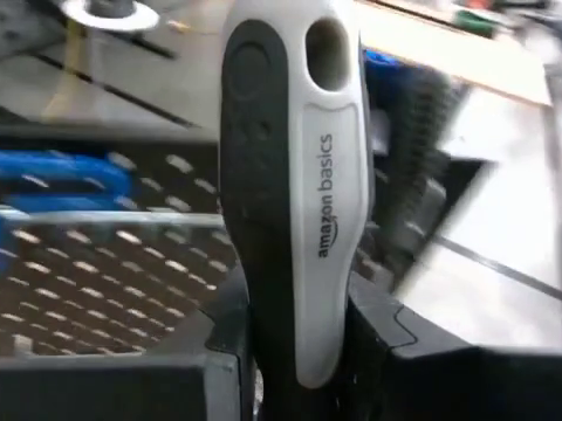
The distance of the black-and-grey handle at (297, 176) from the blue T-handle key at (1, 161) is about 0.5 ft.
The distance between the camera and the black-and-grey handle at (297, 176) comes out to 0.2 ft.
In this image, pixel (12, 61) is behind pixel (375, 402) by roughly 7.8 ft.
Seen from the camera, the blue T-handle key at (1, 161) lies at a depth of 0.5 ft.
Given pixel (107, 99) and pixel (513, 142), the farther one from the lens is pixel (513, 142).
